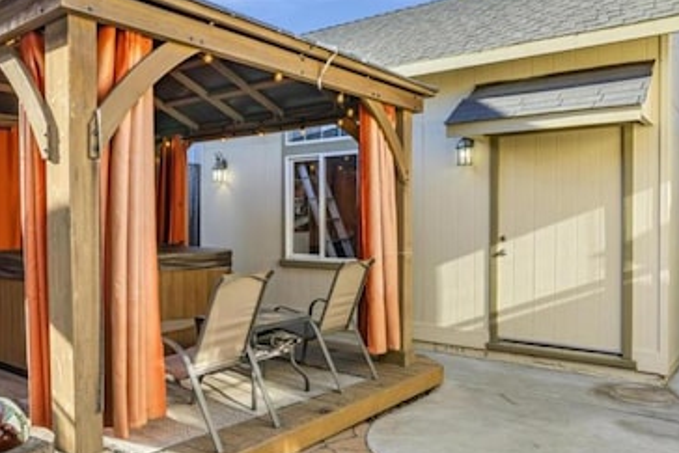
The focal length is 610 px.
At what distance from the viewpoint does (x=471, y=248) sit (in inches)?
270

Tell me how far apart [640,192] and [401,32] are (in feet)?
12.9

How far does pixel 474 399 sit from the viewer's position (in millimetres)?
5202

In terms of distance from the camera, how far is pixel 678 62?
20.9 feet

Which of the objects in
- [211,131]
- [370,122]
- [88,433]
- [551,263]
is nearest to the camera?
[88,433]

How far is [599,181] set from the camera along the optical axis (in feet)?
20.1

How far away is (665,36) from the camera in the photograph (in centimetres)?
579

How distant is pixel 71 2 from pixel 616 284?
5.33m

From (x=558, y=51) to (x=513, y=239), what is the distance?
6.39 ft

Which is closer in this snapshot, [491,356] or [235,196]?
[491,356]

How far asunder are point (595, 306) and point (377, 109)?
118 inches

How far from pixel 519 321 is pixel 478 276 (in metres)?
0.64

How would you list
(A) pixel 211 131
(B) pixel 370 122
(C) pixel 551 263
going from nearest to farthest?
(B) pixel 370 122 < (C) pixel 551 263 < (A) pixel 211 131

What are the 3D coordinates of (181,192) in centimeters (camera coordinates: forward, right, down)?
(814, -214, -45)

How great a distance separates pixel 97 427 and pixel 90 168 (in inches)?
52.0

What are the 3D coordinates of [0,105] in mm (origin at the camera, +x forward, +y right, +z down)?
(6081, -3468, -1242)

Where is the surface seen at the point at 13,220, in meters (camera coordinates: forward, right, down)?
(6.50, -3.57, -0.06)

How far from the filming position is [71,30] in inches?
115

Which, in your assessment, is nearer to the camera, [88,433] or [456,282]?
[88,433]

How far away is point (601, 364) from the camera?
6.09 m

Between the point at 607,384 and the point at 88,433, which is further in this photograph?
the point at 607,384

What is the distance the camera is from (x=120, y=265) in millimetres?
3212

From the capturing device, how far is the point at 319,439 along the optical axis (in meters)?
4.08
